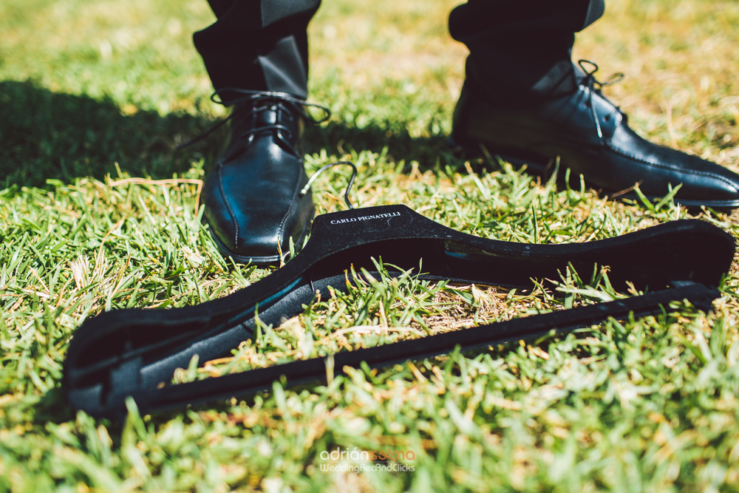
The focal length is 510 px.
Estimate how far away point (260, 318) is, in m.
0.321
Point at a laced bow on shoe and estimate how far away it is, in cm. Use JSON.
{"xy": [259, 106], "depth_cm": 47.0}
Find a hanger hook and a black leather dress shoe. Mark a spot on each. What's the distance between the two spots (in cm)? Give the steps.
Hanger hook: at (325, 168), depth ~ 43.1 cm
Black leather dress shoe: at (260, 181), depth ~ 40.8 cm
Difference across the image ~ 5.2 cm
Depth difference = 43.1 - 40.8 = 2.3 cm
Total distance = sqrt(difference across the image**2 + depth difference**2) = sqrt(5.2**2 + 2.3**2) = 5.7 cm
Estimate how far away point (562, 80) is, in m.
0.443
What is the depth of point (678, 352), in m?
0.305
